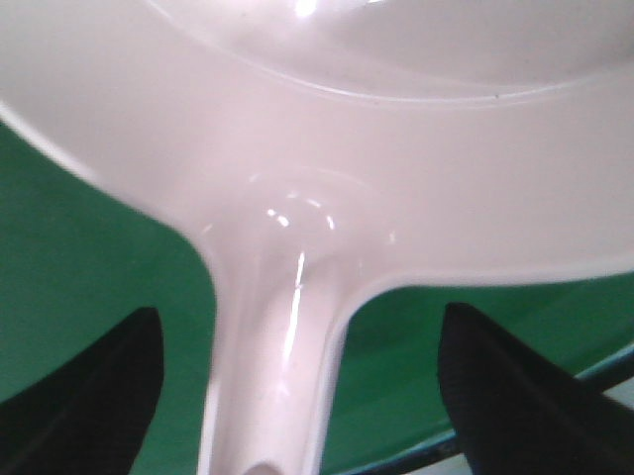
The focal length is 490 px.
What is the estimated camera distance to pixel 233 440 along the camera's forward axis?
4.90 inches

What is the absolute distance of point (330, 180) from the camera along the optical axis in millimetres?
118

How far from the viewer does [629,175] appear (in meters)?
0.107

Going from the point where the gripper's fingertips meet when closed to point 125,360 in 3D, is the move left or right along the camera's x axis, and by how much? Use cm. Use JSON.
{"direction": "left", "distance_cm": 3.4}

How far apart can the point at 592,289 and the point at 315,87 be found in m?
0.110

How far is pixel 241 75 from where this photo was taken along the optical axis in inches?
5.30

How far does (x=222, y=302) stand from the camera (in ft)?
0.381

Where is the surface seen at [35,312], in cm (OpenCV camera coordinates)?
(-12.3, 4.4, 22.7)

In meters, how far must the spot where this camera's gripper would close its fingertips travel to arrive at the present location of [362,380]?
0.087

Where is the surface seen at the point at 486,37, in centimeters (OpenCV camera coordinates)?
(4.6, -4.5, 12.3)

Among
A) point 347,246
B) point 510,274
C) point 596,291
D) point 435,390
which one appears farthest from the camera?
point 435,390

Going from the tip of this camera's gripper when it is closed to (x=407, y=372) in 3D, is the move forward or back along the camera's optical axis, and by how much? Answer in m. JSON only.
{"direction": "forward", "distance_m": 0.071}

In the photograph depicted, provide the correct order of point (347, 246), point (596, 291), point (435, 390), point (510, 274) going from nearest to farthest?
1. point (510, 274)
2. point (347, 246)
3. point (596, 291)
4. point (435, 390)

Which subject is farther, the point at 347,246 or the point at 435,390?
the point at 435,390

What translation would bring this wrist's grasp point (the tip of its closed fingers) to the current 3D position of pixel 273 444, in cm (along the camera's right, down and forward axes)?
(-0.8, 2.7, 0.2)

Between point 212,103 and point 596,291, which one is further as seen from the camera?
point 596,291

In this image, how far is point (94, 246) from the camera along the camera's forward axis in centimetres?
19.9

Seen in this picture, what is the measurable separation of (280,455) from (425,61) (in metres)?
0.107

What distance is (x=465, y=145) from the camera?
121 mm

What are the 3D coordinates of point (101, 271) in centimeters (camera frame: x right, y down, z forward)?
(-8.4, 2.3, 20.4)

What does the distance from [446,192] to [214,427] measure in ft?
0.268

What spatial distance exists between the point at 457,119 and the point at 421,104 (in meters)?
0.010

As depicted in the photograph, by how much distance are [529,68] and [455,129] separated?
0.076 feet

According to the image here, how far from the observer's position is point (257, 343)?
4.47 inches

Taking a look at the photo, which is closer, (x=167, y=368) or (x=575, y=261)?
(x=575, y=261)

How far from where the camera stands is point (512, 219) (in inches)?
3.92

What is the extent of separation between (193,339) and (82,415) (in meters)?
0.139
